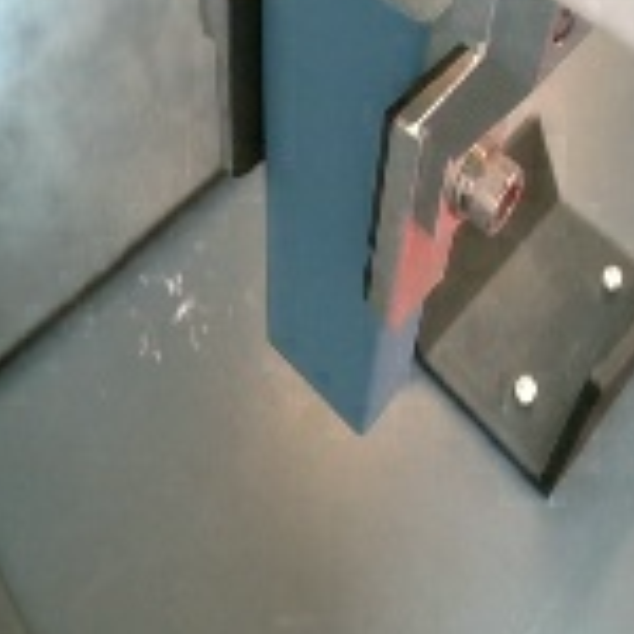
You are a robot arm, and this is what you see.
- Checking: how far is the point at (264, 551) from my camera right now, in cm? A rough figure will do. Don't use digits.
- Thirty centimetres.
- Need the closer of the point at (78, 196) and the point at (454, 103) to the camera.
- The point at (454, 103).
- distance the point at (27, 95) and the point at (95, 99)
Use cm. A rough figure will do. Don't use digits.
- Three centimetres.
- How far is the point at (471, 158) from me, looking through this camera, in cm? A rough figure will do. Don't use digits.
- Eleven centimetres.
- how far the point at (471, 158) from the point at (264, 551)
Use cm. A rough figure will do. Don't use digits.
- Twenty-two centimetres.
